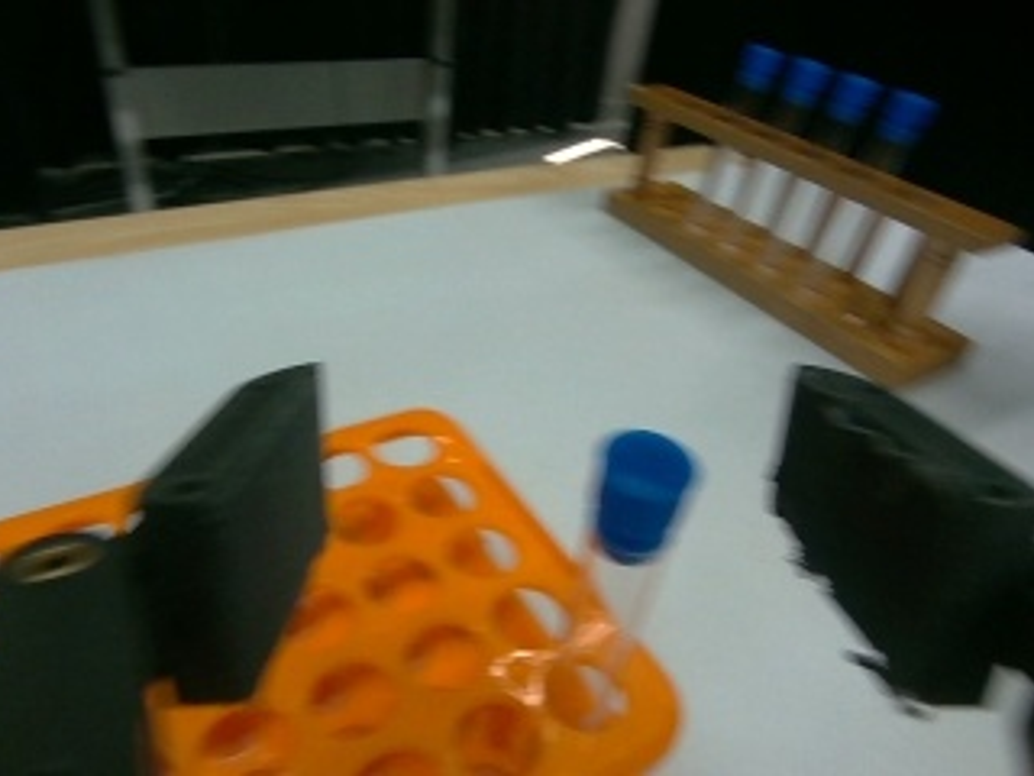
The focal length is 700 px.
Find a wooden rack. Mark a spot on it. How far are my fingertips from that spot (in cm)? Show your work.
Where the fingertips would meet: pixel (547, 436), depth ≈ 11.4 cm
Wooden rack: pixel (870, 324), depth ≈ 38.2 cm
Ahead = object depth - fingertip depth = 38.2 - 11.4 = 26.8 cm
Right of the fingertips ≈ 20.0 cm
Down from the fingertips ≈ -4.3 cm
Straight-line distance = √(ahead² + right² + down²) = √(26.8² + 20.0² + (-4.3)²) = 33.7 cm
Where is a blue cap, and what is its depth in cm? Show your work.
Pixel: (647, 476)
Edges: (609, 553), (661, 435)
Apparent size = √((661 - 609)² + (553 - 435)²) = 129 px
True size ≈ 2.2 cm
Depth = focal length × true size / apparent size = 700 × 2.2 / 129 = 11.9 cm
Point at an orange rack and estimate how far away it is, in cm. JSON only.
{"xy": [444, 583], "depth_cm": 17.3}
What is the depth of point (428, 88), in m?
1.804
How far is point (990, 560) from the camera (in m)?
0.065
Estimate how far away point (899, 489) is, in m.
0.072
